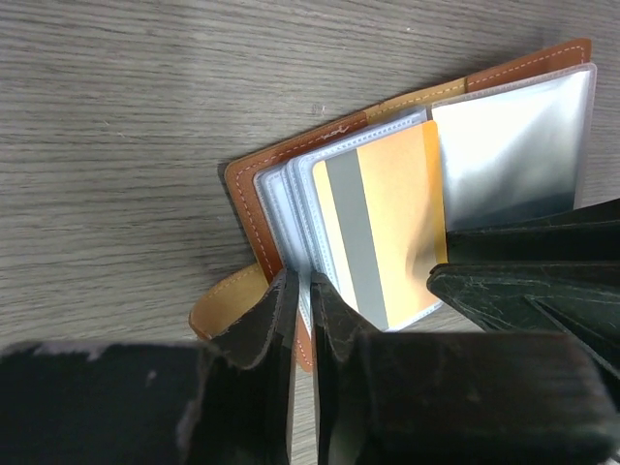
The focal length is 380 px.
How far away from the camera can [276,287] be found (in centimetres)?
12.4

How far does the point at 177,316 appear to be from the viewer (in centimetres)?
14.2

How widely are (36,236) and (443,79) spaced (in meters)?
0.158

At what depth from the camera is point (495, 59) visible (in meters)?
0.164

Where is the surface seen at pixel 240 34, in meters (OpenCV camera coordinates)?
(-0.022, -0.063, 0.118)

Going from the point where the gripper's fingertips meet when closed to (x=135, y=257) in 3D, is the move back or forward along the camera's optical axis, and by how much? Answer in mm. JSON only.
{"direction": "back", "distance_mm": 21}

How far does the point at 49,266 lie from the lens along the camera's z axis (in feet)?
0.387

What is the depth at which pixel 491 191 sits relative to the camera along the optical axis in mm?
166

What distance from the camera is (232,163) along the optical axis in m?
0.129

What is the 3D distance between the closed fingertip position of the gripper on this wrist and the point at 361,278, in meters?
0.025

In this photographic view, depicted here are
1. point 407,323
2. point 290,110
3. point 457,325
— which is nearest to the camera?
point 290,110

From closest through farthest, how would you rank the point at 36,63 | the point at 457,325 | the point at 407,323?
the point at 36,63
the point at 407,323
the point at 457,325

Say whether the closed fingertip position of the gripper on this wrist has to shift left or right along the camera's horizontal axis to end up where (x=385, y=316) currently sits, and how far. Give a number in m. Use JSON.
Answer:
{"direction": "right", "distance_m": 0.036}

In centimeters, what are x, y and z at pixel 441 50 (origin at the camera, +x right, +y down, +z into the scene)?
(5.2, -7.3, 15.1)

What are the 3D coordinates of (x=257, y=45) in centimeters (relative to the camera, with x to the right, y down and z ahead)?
(-1.7, -6.1, 12.1)

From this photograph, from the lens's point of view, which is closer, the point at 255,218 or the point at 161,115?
the point at 161,115

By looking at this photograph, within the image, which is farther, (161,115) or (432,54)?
(432,54)

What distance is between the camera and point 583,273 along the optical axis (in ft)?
0.418

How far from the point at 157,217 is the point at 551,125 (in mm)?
157

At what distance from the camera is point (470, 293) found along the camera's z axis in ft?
0.490

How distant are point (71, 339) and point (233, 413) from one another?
11.6 centimetres

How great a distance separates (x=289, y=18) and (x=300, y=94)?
24 millimetres

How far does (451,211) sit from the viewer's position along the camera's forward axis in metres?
0.166

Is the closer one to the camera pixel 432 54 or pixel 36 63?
pixel 36 63

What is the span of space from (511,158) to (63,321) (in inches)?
7.12

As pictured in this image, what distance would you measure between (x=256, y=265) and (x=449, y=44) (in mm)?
117

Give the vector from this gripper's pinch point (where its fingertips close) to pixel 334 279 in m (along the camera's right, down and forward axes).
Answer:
(0.013, -0.001, -0.001)
